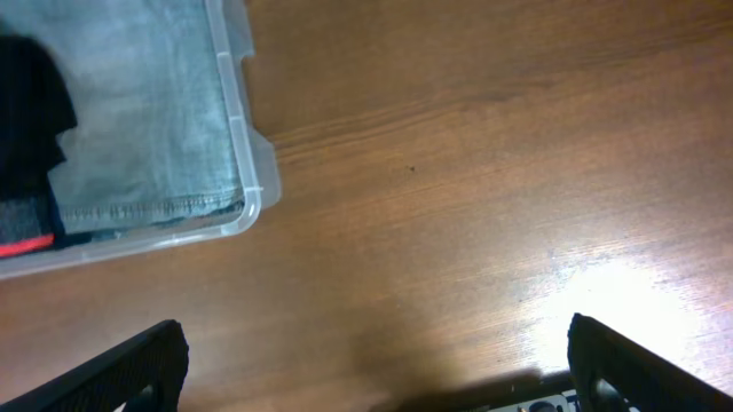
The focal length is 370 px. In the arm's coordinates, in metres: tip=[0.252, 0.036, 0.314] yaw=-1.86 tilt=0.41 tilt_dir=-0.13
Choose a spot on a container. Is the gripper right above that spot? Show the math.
Container: at (149, 239)
Where the gripper would land: (384, 227)
Gap right in the picture ≈ -0.196 m
Gap up in the picture ≈ -0.002 m
Picture right, in the arm's axes = (cos(yaw), sin(yaw)) = (cos(-1.86), sin(-1.86)) = (-0.285, -0.958)
Picture up, in the arm's axes = (-sin(yaw), cos(yaw)) = (0.958, -0.285)
Move = gap right * picture right + gap up * picture up = -0.196 * (-0.285, -0.958) + (-0.002) * (0.958, -0.285) = (0.054, 0.188) m
New position = tip + move = (0.252, 0.036) + (0.054, 0.188) = (0.306, 0.224) m
Length of the move = sqrt(0.054^2 + 0.188^2) = 0.196 m
Lined up (within 0.02 m)? 0.196 >= 0.02, so no
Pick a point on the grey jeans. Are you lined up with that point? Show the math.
Grey jeans: at (146, 173)
Where the gripper would land: (384, 227)
Gap right in the picture ≈ -0.206 m
Gap up in the picture ≈ 0.054 m
Picture right, in the arm's axes = (cos(yaw), sin(yaw)) = (cos(-1.86), sin(-1.86)) = (-0.285, -0.958)
Picture up, in the arm's axes = (-sin(yaw), cos(yaw)) = (0.958, -0.285)
Move = gap right * picture right + gap up * picture up = -0.206 * (-0.285, -0.958) + 0.054 * (0.958, -0.285) = (0.110, 0.182) m
New position = tip + move = (0.252, 0.036) + (0.110, 0.182) = (0.362, 0.218) m
Length of the move = sqrt(0.110^2 + 0.182^2) = 0.213 m
Lined up (within 0.02 m)? 0.213 >= 0.02, so no
